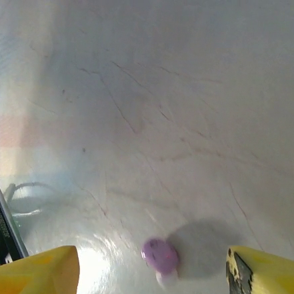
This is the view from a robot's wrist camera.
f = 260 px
gripper tip distance to the blurry purple earbud at 158,253 = 1.9 inches
